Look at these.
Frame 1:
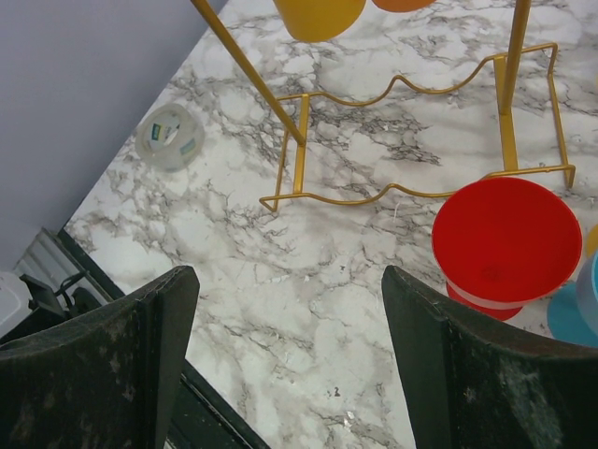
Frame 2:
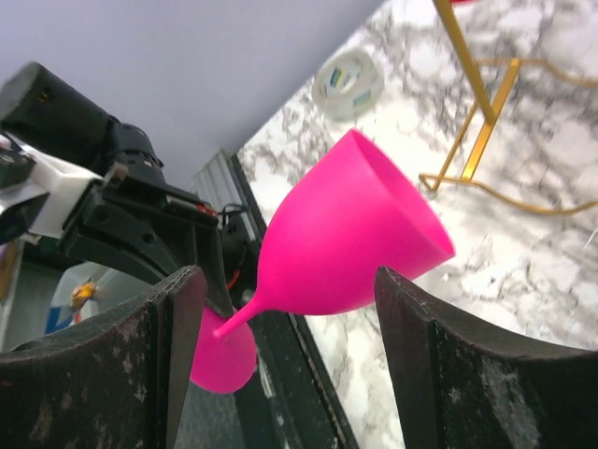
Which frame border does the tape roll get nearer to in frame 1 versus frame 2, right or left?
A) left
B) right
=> A
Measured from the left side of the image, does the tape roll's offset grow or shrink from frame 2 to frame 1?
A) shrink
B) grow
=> A
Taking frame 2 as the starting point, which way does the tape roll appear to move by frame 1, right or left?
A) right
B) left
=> B
